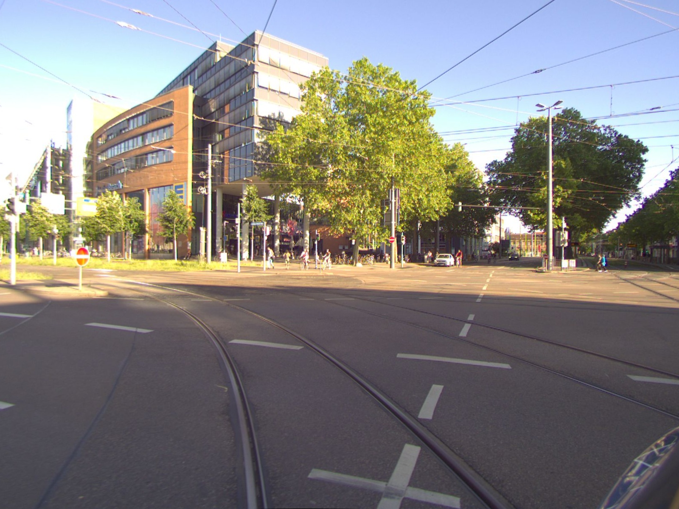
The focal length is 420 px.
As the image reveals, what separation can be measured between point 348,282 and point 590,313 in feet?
33.3

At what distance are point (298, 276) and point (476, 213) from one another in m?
57.0

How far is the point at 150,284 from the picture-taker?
16.2 m

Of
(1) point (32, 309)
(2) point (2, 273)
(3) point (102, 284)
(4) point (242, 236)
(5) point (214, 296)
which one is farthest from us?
(4) point (242, 236)

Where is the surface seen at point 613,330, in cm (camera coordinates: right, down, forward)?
(521, 140, 849)

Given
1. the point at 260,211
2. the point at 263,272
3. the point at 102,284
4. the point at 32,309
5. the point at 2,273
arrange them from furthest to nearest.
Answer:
the point at 260,211 > the point at 263,272 > the point at 2,273 > the point at 102,284 > the point at 32,309

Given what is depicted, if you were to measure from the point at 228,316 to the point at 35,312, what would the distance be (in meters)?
3.90

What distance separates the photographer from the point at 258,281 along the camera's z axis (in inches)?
743

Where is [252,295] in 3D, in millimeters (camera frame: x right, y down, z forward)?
(-2727, 1214, 13036)

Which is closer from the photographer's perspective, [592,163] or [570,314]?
[570,314]

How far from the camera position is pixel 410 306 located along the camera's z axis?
38.4ft

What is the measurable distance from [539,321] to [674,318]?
11.5ft

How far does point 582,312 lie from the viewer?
433 inches

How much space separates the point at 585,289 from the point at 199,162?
53846mm

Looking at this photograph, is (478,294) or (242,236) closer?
(478,294)

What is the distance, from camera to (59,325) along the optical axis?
700 cm

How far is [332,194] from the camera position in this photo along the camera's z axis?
43.9 metres

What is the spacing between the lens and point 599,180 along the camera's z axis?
192 ft

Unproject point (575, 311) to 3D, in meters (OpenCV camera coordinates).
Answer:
(5.88, 1.38, 11.04)

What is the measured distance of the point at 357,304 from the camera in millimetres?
11701

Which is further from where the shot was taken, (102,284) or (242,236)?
(242,236)

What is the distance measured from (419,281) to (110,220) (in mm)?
28929

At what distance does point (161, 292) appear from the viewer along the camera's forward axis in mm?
13550
